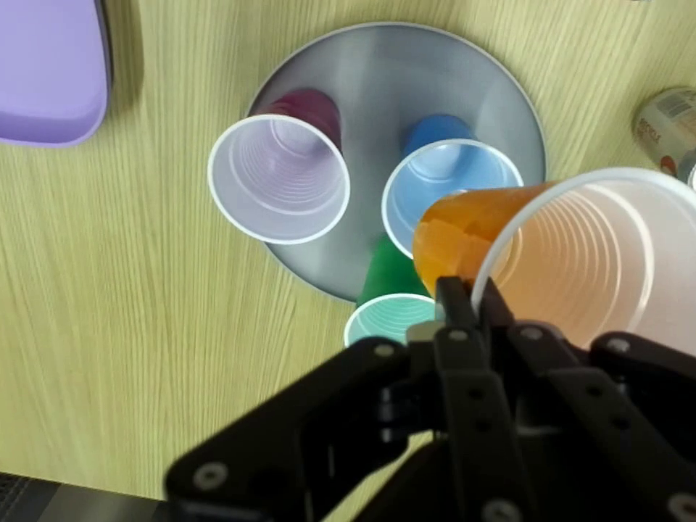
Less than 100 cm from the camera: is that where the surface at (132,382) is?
yep
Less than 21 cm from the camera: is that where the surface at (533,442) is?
yep
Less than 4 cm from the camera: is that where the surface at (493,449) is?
nope
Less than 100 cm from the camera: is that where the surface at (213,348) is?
yep
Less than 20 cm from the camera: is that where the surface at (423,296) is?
nope
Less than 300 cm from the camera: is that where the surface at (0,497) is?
yep
